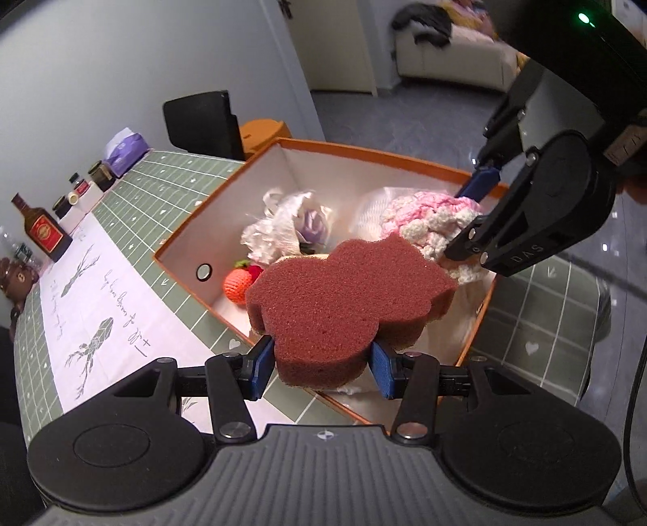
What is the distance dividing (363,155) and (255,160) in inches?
5.19

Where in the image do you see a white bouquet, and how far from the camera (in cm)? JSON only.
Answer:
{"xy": [291, 227], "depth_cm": 29.7}

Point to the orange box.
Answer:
[404,156]

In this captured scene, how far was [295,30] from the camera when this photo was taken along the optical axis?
6.659ft

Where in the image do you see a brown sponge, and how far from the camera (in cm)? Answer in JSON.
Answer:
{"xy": [348, 300], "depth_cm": 15.1}

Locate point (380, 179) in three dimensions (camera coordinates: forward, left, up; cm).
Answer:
(30.7, -5.9, 9.6)

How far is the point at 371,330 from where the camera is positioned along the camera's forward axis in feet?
0.453

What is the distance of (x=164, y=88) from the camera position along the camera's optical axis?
853 mm

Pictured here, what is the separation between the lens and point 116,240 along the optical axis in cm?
55.9

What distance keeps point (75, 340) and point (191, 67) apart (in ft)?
3.406

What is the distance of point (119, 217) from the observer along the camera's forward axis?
2.033 feet

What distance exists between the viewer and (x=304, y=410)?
260 mm

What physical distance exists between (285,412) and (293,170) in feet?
0.974

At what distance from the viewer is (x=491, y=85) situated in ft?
5.499

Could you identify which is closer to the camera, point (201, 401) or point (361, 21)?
point (201, 401)

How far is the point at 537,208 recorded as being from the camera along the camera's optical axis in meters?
0.103

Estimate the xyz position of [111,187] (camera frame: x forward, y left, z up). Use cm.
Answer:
(78.4, 70.0, 27.2)

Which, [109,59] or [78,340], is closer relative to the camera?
[78,340]

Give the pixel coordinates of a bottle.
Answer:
[43,233]

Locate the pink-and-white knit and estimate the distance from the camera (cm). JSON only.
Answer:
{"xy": [429, 217], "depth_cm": 20.5}

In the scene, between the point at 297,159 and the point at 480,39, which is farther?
the point at 480,39

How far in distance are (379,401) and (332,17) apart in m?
2.559

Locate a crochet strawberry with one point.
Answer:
(239, 285)
